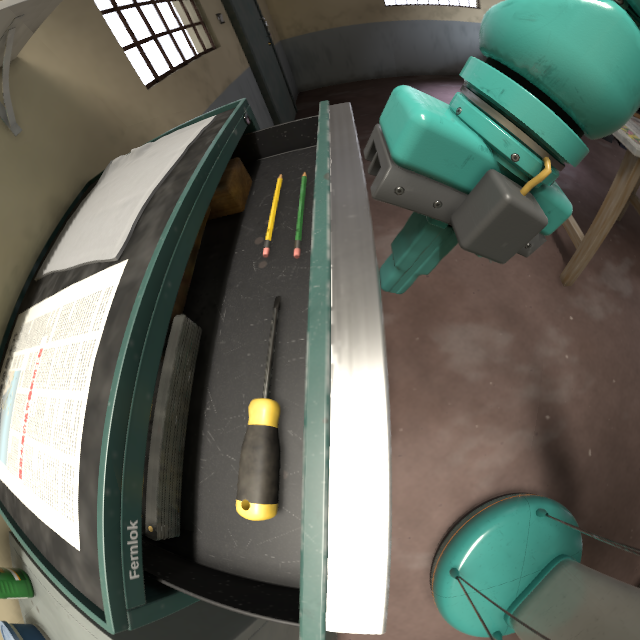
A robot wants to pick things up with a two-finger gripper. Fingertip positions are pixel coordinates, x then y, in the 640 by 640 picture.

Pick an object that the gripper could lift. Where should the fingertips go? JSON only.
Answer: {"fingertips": [[232, 491], [296, 428]]}

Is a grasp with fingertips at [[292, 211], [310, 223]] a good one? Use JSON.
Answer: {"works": false, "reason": "slips"}

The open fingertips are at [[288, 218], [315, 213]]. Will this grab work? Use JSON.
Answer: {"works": true}

